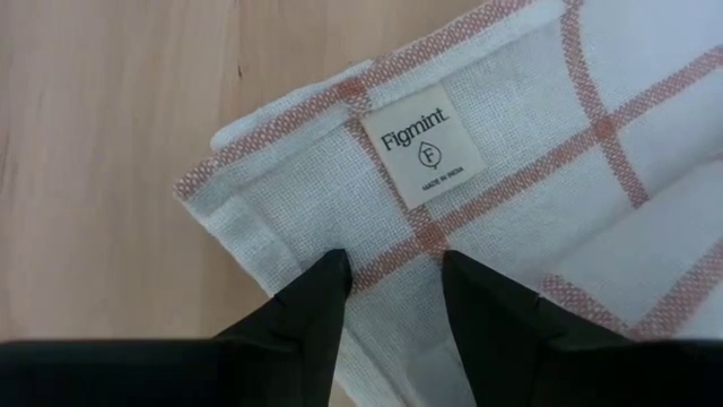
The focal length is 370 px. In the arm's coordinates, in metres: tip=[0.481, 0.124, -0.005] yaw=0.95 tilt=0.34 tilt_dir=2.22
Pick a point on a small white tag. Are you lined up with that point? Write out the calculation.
Small white tag: pixel (425, 147)
Spot straight below the gripper: (397, 270)
Gap right in the picture ≈ 0.009 m
Gap up in the picture ≈ 0.037 m
Picture right, in the arm's axes = (cos(yaw), sin(yaw)) = (cos(0.95), sin(0.95)) = (0.582, 0.813)
Picture up, in the arm's axes = (-sin(yaw), cos(yaw)) = (-0.813, 0.582)
Move = gap right × picture right + gap up × picture up = 0.009 × (0.582, 0.813) + 0.037 × (-0.813, 0.582) = (-0.025, 0.029) m
Goal = tip + move = (0.481, 0.124) + (-0.025, 0.029) = (0.456, 0.153) m
Distance to move = √((-0.025)² + 0.029²) = 0.038 m
Lined up (within 0.02 m)? 0.038 ≥ 0.02, so no
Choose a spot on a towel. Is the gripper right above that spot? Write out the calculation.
Towel: pixel (581, 80)
Spot straight below the gripper: (397, 270)
Gap right in the picture ≈ 0.059 m
Gap up in the picture ≈ 0.060 m
Picture right, in the arm's axes = (cos(yaw), sin(yaw)) = (cos(0.95), sin(0.95)) = (0.582, 0.813)
Picture up, in the arm's axes = (-sin(yaw), cos(yaw)) = (-0.813, 0.582)
Move = gap right × picture right + gap up × picture up = 0.059 × (0.582, 0.813) + 0.060 × (-0.813, 0.582) = (-0.014, 0.083) m
Goal = tip + move = (0.481, 0.124) + (-0.014, 0.083) = (0.467, 0.207) m
Distance to move = √((-0.014)² + 0.083²) = 0.084 m
Lined up (within 0.02 m)? 0.084 ≥ 0.02, so no
